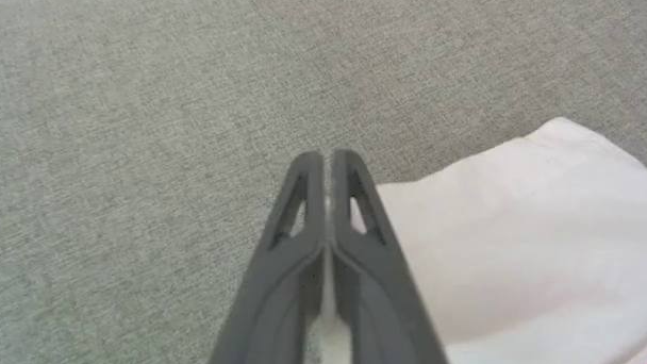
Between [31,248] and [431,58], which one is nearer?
[31,248]

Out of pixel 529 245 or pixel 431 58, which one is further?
pixel 431 58

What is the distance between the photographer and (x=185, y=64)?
0.641 ft

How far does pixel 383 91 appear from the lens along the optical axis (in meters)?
0.19

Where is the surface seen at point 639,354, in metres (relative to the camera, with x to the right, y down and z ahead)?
(0.090, 0.049, 0.155)

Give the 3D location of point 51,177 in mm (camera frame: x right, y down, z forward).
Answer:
(-90, -2, 179)

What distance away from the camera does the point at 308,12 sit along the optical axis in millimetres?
206

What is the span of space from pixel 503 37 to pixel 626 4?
0.06 m

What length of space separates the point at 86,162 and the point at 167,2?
2.88 inches

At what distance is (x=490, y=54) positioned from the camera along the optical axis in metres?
0.20

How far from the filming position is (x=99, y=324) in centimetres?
16.3

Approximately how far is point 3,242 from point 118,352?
5.2 centimetres

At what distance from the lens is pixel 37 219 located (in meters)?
0.17

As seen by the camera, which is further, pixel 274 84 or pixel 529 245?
pixel 274 84

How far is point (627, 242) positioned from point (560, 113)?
0.165 ft

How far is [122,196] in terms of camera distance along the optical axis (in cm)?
17.7

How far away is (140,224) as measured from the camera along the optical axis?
0.570ft

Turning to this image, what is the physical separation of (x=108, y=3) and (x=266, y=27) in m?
0.07

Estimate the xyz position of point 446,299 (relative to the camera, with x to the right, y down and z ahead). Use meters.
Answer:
(0.037, 0.034, 0.163)

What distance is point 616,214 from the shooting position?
0.17 metres

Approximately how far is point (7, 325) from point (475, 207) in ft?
0.47
